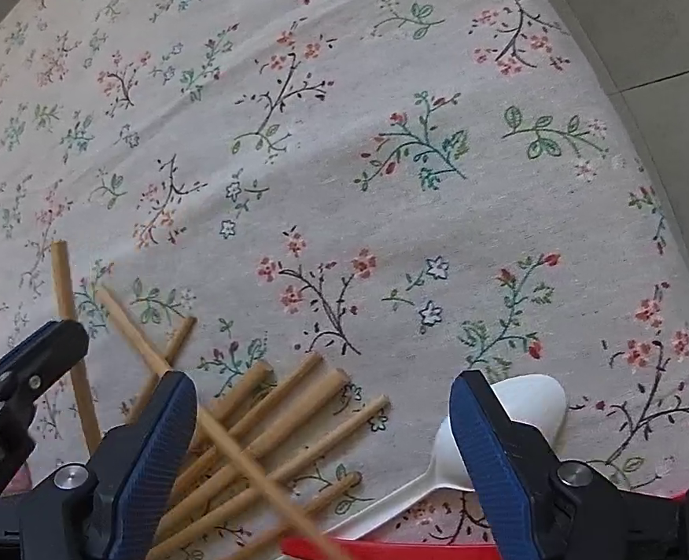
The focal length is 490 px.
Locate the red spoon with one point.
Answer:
(404,553)

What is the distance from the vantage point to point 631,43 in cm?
45.9

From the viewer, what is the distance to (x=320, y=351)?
0.20 metres

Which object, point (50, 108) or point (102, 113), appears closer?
point (102, 113)

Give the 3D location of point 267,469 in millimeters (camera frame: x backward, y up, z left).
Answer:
(-202, -85, 34)

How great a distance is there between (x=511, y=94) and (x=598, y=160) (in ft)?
0.15

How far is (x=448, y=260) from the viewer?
18.6 cm

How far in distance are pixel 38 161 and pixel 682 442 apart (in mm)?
428

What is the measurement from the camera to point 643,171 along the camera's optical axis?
171 mm

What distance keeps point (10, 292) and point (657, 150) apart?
0.63m

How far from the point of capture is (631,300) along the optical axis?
156mm

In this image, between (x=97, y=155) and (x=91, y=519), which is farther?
(x=97, y=155)

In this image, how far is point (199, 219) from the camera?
0.23 metres

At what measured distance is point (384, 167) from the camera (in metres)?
0.20

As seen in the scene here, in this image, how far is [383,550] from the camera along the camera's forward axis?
6.81 inches

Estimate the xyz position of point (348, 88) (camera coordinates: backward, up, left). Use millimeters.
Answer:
(-215, 90, -2)

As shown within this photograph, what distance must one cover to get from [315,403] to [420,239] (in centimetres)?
8.0

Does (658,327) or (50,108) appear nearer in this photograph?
(658,327)
